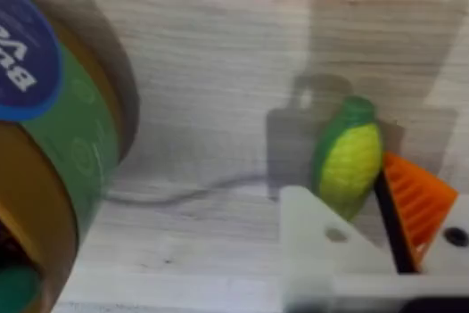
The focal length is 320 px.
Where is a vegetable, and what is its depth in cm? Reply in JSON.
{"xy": [349, 165], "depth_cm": 17.7}
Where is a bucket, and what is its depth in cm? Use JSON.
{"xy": [51, 169], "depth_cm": 10.6}
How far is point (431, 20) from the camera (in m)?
0.162
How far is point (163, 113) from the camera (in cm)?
18.4
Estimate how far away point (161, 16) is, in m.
0.160
